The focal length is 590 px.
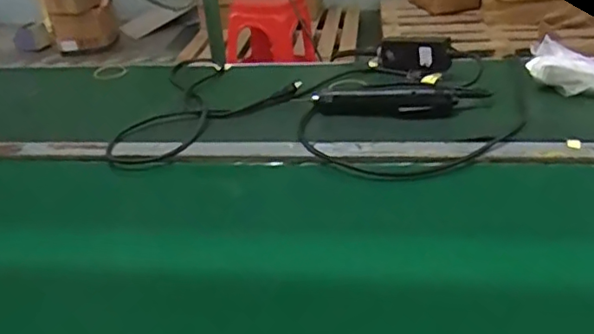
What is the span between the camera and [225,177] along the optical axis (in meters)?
0.805

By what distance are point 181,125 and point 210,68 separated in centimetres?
26.5

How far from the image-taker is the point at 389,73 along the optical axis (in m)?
1.001

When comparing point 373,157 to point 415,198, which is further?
point 373,157

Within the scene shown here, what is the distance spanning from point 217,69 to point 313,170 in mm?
419

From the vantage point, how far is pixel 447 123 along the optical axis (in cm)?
84.7

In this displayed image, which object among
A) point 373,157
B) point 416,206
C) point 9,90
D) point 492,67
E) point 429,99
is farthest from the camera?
point 9,90

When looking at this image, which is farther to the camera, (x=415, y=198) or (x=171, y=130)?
(x=171, y=130)

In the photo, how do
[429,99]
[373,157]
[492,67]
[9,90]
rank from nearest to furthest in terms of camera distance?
[373,157], [429,99], [492,67], [9,90]

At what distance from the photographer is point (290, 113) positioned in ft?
2.936

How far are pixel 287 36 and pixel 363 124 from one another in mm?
2086

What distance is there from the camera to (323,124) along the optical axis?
86.3 cm

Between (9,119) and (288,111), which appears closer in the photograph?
(288,111)

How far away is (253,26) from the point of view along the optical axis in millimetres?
2791

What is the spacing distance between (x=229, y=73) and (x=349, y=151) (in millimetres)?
371

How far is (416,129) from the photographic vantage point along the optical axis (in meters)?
0.849

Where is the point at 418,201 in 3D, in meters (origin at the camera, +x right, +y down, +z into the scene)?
(0.143, 0.040, 0.694)

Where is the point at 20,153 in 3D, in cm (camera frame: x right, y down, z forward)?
(-39.8, -1.9, 84.7)

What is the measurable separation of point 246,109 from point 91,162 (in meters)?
0.241

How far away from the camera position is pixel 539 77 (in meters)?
0.892

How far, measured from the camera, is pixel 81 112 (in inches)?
45.56

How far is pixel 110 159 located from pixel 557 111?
0.646 m

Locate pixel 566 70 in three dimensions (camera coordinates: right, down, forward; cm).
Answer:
(39.9, -14.3, 87.1)
